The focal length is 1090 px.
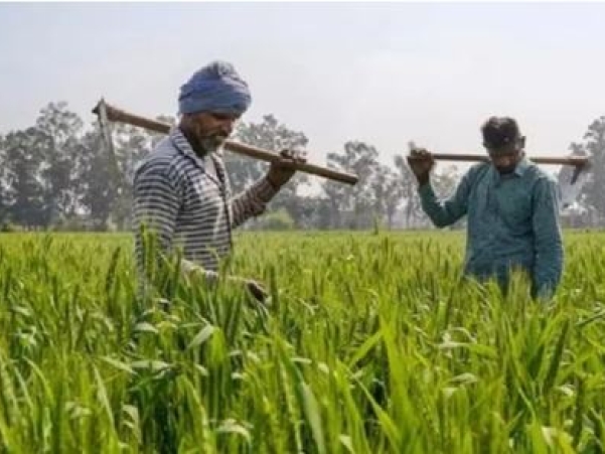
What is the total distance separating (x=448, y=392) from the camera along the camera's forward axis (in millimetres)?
1471

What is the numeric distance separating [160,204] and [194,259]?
0.21 m

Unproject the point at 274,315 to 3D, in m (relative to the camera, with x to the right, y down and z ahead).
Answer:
(-0.06, 0.18, 2.15)

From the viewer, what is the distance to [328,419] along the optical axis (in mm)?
1421

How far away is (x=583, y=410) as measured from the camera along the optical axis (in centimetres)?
159

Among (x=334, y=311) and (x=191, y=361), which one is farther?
(x=334, y=311)

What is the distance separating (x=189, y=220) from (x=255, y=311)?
0.67 metres

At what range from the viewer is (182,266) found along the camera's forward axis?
2.85 meters

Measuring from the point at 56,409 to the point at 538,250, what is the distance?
10.2 ft

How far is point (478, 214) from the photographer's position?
14.4 ft

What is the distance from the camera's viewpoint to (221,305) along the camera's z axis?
90.9 inches

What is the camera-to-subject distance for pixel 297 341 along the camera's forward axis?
7.27 feet

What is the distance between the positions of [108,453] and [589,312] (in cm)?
181

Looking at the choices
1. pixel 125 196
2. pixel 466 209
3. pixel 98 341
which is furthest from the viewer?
pixel 466 209

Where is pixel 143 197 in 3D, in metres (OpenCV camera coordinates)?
(-0.44, -0.08, 3.02)

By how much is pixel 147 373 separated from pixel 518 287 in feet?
2.72

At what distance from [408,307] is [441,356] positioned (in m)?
1.09

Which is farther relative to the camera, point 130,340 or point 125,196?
point 125,196

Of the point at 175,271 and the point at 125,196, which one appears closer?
the point at 175,271

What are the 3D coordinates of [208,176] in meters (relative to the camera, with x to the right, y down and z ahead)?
(-0.27, -0.15, 3.18)

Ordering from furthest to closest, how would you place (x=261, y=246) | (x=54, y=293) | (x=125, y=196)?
(x=261, y=246) > (x=125, y=196) > (x=54, y=293)

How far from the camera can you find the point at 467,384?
1.72m

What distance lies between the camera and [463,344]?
1993mm
